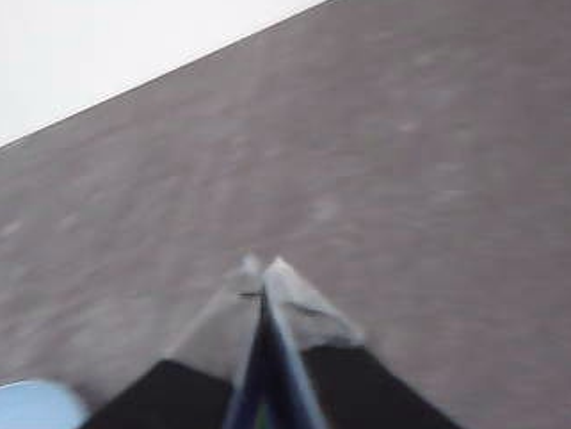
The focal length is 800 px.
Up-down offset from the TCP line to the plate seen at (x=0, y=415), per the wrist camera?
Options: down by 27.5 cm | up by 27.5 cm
down by 27.5 cm
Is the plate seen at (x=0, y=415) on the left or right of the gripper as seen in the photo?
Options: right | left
left
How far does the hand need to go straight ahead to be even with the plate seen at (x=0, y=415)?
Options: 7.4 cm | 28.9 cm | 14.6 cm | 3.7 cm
28.9 cm
